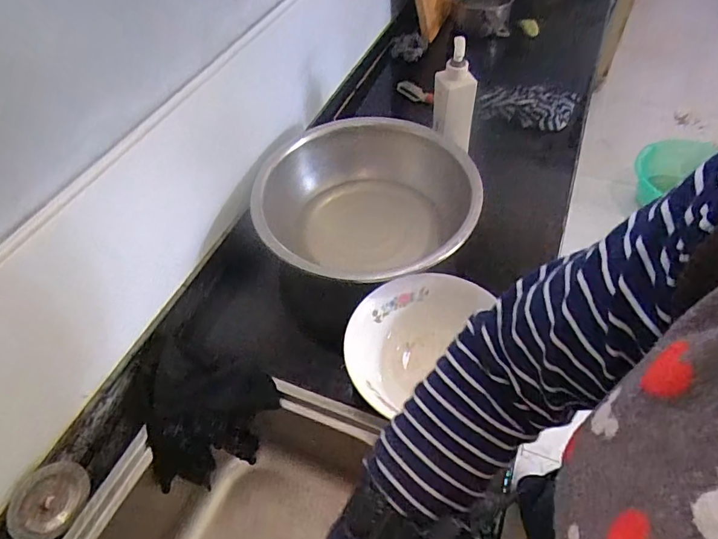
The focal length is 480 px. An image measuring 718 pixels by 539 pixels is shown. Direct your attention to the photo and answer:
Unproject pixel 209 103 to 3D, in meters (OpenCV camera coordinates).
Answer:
(-0.327, -0.362, 1.034)

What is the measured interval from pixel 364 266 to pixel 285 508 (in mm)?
401

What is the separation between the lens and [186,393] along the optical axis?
62.9cm

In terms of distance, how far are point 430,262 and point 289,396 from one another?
266mm

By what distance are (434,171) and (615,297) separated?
607mm

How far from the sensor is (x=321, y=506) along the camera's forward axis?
0.738 meters

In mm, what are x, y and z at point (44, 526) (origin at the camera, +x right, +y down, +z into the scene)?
(-352, 287, 543)

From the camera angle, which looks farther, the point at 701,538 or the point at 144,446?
the point at 144,446

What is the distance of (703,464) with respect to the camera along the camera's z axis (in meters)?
0.179

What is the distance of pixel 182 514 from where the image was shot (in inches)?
27.58

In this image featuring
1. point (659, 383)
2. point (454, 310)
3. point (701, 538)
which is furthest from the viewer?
point (454, 310)

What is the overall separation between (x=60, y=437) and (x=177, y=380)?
0.140 meters

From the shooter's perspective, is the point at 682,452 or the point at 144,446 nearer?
the point at 682,452

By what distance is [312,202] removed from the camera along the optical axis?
0.814 meters

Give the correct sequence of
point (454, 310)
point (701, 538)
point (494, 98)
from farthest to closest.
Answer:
point (494, 98) → point (454, 310) → point (701, 538)

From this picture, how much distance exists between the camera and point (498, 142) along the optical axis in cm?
96.2

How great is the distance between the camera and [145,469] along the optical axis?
61.4 centimetres

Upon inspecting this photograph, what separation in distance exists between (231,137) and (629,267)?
1042 mm

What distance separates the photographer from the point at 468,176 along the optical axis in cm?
79.2

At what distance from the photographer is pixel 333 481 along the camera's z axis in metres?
0.746

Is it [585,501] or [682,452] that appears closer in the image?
[682,452]

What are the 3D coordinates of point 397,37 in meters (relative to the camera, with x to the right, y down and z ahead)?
(0.098, -0.586, 1.189)

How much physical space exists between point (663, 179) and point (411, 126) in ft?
5.369
